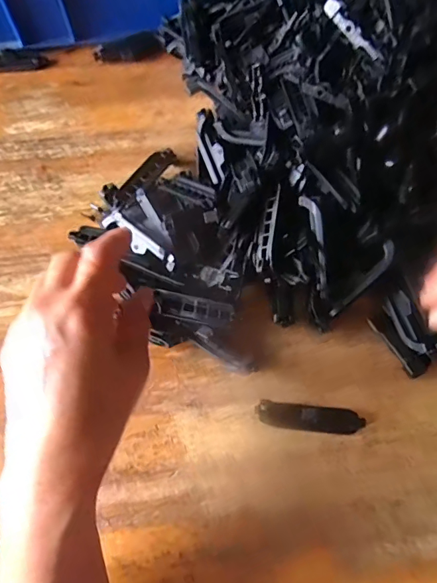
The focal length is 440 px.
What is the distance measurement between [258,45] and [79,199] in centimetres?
20.6

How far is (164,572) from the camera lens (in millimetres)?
260

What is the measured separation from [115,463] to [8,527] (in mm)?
97

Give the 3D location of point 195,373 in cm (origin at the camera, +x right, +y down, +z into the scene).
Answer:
(-1.6, 6.1, 31.9)

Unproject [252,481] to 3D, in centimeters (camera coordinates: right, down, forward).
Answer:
(2.3, 12.9, 28.7)

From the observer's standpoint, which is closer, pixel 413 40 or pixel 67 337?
pixel 67 337

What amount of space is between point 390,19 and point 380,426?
0.289 m

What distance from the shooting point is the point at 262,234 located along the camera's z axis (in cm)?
32.6

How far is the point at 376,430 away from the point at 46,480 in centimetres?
21.8

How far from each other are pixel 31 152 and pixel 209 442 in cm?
30.4

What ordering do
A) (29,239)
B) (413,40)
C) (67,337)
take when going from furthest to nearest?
(29,239)
(413,40)
(67,337)

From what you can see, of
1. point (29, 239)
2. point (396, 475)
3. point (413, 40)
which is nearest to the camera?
point (396, 475)

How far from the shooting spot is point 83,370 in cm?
20.0

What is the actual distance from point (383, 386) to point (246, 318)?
11.4cm

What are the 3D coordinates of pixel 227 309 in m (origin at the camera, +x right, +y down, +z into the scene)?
(0.007, 0.014, 0.322)

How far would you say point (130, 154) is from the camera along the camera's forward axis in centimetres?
41.5

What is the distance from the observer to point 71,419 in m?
0.193

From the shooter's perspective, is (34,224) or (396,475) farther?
(34,224)

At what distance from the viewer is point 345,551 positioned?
265 millimetres

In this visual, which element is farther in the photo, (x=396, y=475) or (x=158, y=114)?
(x=158, y=114)

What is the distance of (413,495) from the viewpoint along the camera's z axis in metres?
0.278

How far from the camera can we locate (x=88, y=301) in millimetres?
209

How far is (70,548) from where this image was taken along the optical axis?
0.200 metres
